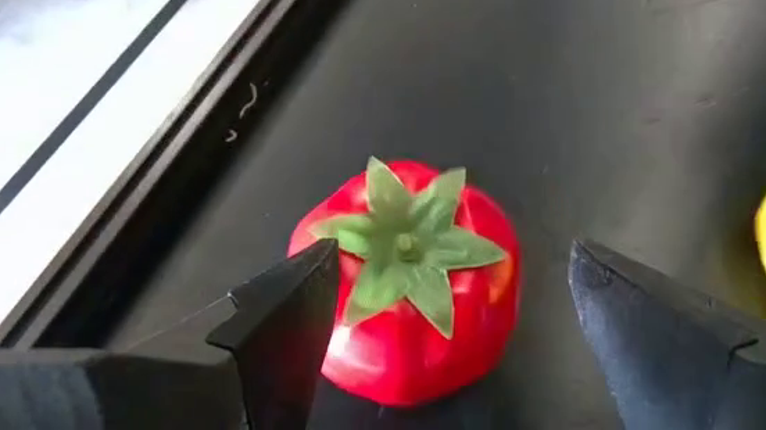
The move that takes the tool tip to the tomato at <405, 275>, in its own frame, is 1.3cm to the left, 0.5cm down and 0.3cm forward.
